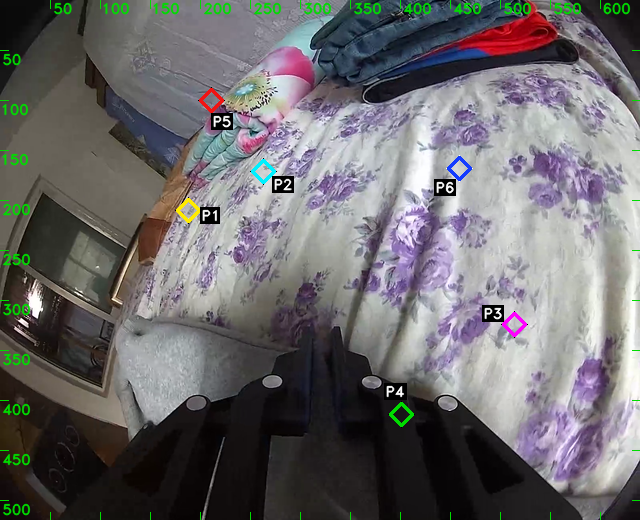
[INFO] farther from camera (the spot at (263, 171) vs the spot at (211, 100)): The spot at (211, 100)
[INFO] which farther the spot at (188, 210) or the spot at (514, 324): The spot at (188, 210)
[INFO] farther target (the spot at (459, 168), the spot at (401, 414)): The spot at (459, 168)
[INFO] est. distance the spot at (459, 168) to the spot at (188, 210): 23 inches
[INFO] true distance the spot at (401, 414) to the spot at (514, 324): 2 inches
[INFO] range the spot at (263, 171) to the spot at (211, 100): 31 inches
